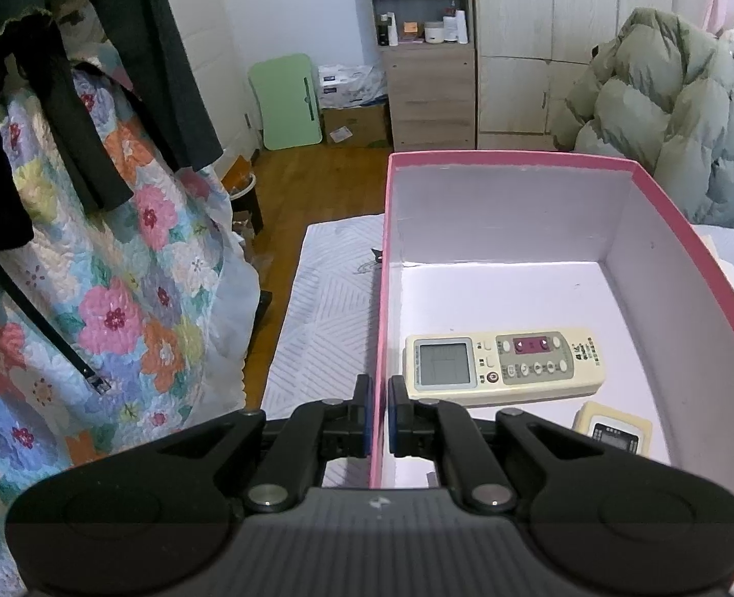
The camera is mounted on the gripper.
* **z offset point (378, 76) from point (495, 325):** 5.0 ft
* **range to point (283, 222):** 5.6 ft
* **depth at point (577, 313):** 0.9 ft
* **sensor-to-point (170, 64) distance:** 1.8 ft
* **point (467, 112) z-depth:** 5.8 ft
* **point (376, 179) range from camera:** 6.0 ft
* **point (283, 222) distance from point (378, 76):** 3.2 ft
